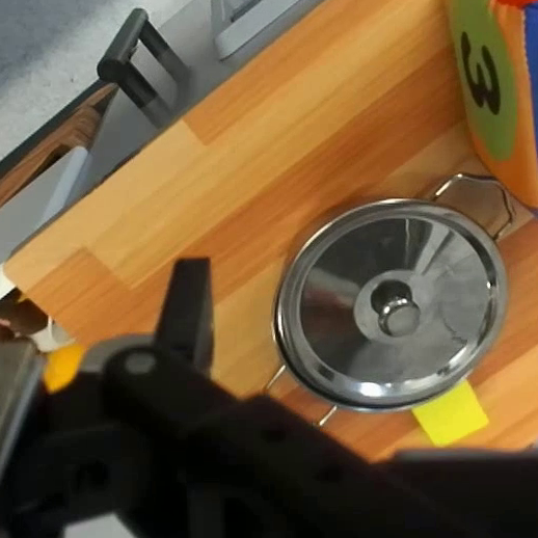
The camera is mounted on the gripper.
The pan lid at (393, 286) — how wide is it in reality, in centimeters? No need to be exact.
I'd estimate 10 centimeters.
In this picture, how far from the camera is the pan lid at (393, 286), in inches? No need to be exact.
Somewhere near 13 inches.
